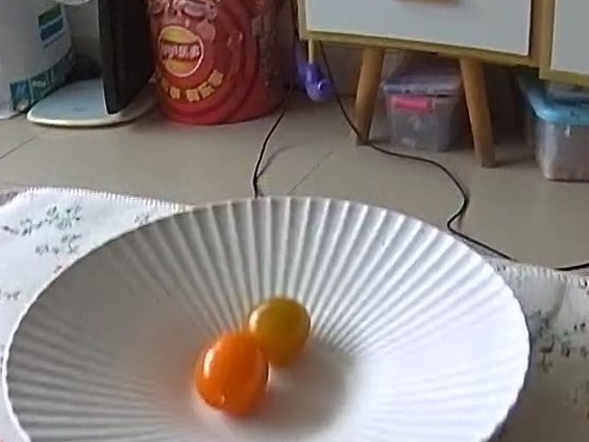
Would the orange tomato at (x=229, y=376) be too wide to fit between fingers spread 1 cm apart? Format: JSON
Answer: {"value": true}
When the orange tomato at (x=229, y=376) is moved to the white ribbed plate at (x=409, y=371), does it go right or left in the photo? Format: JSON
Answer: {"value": "right"}
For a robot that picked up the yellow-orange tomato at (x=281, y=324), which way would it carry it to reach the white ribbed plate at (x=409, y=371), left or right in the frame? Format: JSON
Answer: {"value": "right"}
